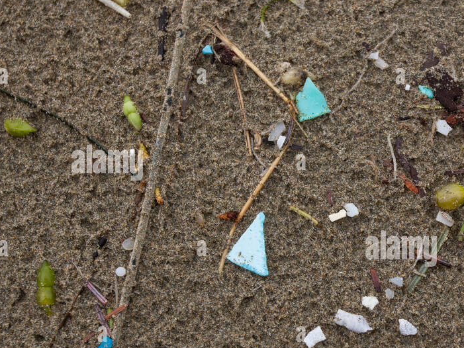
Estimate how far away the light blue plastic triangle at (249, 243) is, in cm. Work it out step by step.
Edges: (259, 212), (263, 276)
Actual span ~ 2.4 cm
Span in pixels = sqrt((263 - 259)**2 + (276 - 212)**2) = 64 px
Focal length ~ 1340 px
Depth = focal length * actual span / span in pixels = 1340 * 2.4 / 64 = 50.2 cm
